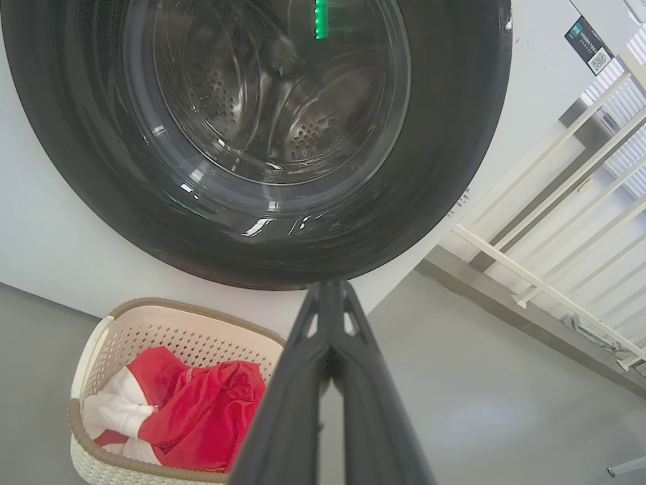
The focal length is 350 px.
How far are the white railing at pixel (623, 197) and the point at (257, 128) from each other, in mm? Roughly 1699 millimeters
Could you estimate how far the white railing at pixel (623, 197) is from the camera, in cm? Roughly 143.4 centimeters
